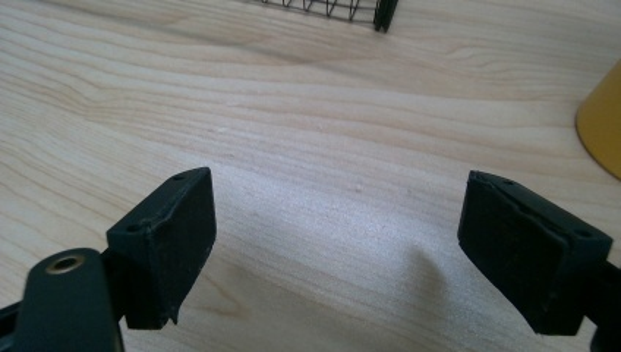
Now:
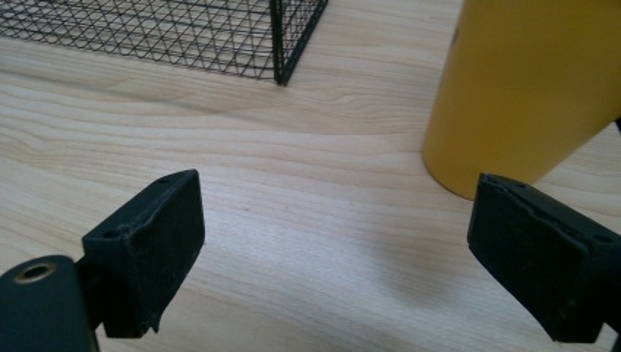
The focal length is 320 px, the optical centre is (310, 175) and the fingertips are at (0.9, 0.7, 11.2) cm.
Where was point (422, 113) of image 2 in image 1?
[566, 75]
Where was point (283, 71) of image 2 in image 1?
[385, 13]
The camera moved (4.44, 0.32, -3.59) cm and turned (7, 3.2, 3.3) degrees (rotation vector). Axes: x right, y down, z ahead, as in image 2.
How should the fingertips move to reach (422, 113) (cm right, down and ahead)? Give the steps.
In image 1: (566, 75)
Lens distortion: small
With the camera's turn undone = (566, 75) rotated by (-7, -3.2, -3.3) degrees = (526, 107)
Parallax in x = 526 − 422 = 104 px
Pixels from centre = 526 − 310 = 216 px
Depth = (focal length × move right − pixels from centre × move ahead) / parallax = (320 × 4.44 − 216 × (-3.59)) / 104 = (1420.8 − (-775.44)) / 104 = 2196.24 / 104 = 21.1 cm
Right of the camera = (x − centre x) × depth / focal length = (422 − 310) × 21.1 / 320 = 7.4 cm
Down from the camera = (y − centre y) × depth / focal length = (113 − 175) × 21.1 / 320 = -4.1 cm
From the fingertips = (right, down, depth) − fingertips = (7.4, -4.1, 21.1) − (0.9, 0.7, 11.2) = (6.5, -4.8, 9.9) cm
If I closed now, would that point be between the fingertips? no
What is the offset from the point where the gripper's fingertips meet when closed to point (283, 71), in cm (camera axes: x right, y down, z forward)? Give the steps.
In image 1: (385, 13)
Lens distortion: small
With the camera's turn undone = (385, 13) rotated by (-7, -3.2, -3.3) degrees = (355, 58)
Parallax in x = 355 − 283 = 72 px
Pixels from centre = 355 − 310 = 45 px
Depth = (focal length × move right − pixels from centre × move ahead) / parallax = (320 × 4.44 − 45 × (-3.59)) / 72 = (1420.8 − (-161.55)) / 72 = 1582.35 / 72 = 22.0 cm
Right of the camera = (x − centre x) × depth / focal length = (283 − 310) × 22.0 / 320 = -1.9 cm
Down from the camera = (y − centre y) × depth / focal length = (71 − 175) × 22.0 / 320 = -7.2 cm
From the fingertips = (right, down, depth) − fingertips = (-1.9, -7.2, 22.0) − (0.9, 0.7, 11.2) = (-2.8, -7.9, 10.8) cm
If I closed now, would that point be between the fingertips? no
